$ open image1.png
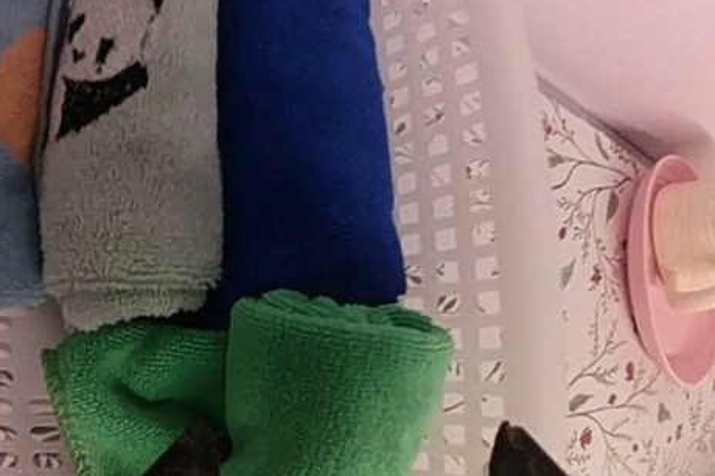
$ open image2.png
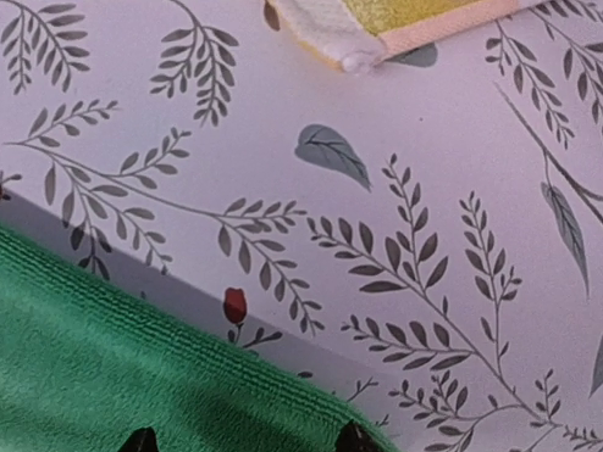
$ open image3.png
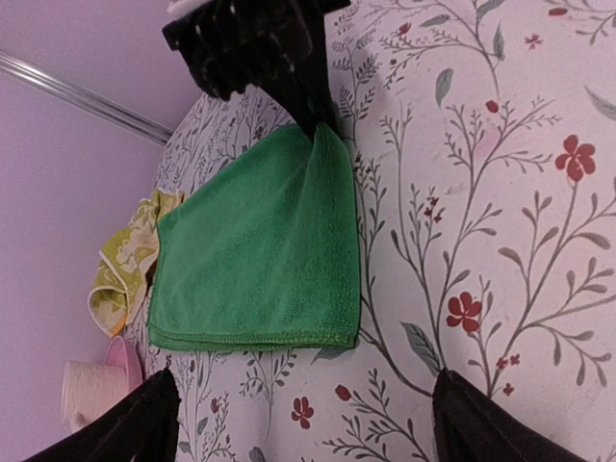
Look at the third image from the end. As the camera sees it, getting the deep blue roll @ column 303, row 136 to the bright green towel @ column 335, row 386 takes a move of 1.0cm to the right, 5.7cm down and 4.3cm back.
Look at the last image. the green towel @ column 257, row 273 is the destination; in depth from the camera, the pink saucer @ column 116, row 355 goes closer
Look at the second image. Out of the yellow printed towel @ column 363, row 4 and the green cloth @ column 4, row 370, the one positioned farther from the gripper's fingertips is the yellow printed towel.
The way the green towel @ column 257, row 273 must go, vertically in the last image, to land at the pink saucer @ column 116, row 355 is down.
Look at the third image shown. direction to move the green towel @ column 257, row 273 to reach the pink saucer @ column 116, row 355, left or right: left
